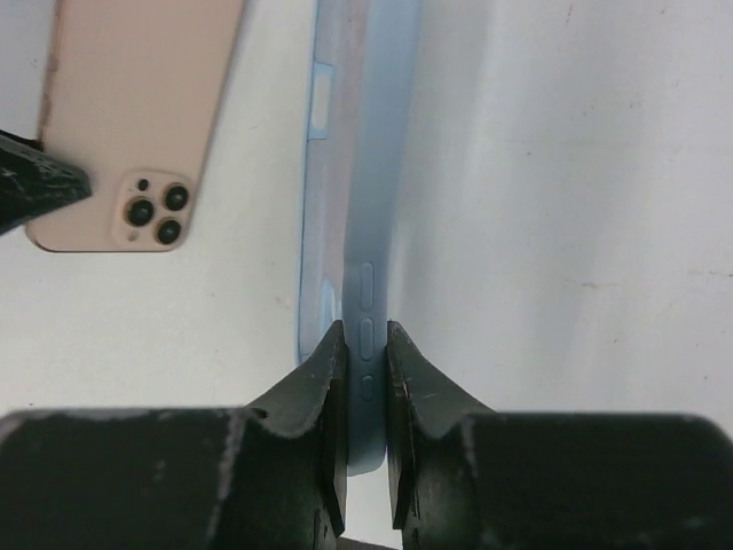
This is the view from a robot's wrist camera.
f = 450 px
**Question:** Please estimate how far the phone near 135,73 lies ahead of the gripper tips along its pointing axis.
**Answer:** Around 11.2 centimetres to go.

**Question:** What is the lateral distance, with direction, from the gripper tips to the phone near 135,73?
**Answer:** My estimate is 10.3 centimetres left.

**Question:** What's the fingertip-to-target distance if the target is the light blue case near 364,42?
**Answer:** About 8.7 centimetres from the light blue case near 364,42.

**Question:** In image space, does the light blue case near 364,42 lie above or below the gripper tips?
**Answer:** The light blue case near 364,42 appears above the gripper tips in the photo.

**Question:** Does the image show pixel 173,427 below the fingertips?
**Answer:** Yes.

